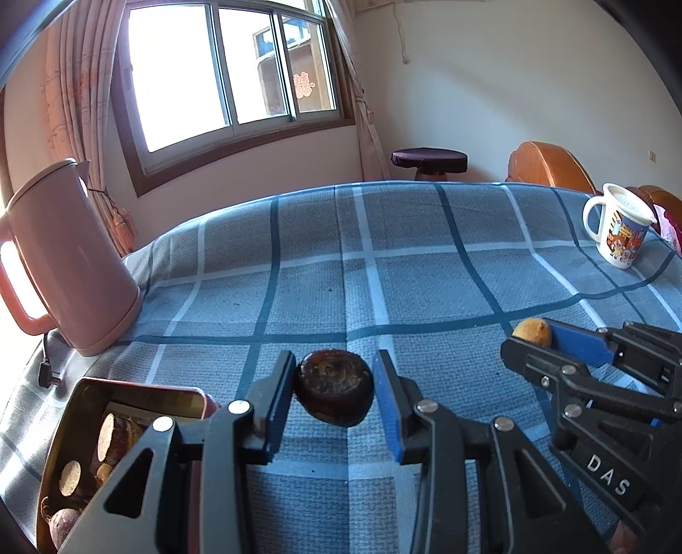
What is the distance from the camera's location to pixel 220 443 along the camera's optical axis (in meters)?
0.059

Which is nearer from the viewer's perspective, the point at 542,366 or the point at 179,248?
the point at 542,366

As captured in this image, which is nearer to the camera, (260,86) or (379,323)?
(379,323)

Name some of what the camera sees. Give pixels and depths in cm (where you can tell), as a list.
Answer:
- blue checked tablecloth [426,264]: 25.5 cm
- wooden chair [550,164]
- dark brown fruit [333,387]: 10.6 cm
- yellow-brown fruit [533,331]: 10.8 cm
- pink kettle [64,255]
- window [225,72]

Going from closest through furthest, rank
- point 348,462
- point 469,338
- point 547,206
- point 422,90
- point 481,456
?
1. point 481,456
2. point 348,462
3. point 469,338
4. point 547,206
5. point 422,90

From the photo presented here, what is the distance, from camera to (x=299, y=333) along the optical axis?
0.209 m

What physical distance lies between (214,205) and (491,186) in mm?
1135

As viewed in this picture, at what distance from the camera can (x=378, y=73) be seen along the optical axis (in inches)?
67.90

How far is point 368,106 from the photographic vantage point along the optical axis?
6.455 ft

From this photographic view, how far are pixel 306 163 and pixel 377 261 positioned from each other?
5.047 ft

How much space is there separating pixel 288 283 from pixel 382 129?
2.435 meters

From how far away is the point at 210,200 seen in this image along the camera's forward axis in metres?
1.054

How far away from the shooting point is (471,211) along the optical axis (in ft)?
0.898

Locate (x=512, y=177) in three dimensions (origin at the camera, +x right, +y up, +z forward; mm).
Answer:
(1288, 823, 1412)

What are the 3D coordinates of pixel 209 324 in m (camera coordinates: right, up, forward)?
(-0.120, -0.033, 0.232)

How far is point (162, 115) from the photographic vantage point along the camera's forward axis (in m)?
0.774

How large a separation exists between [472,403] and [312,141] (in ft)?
5.877

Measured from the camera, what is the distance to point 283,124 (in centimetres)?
139.2
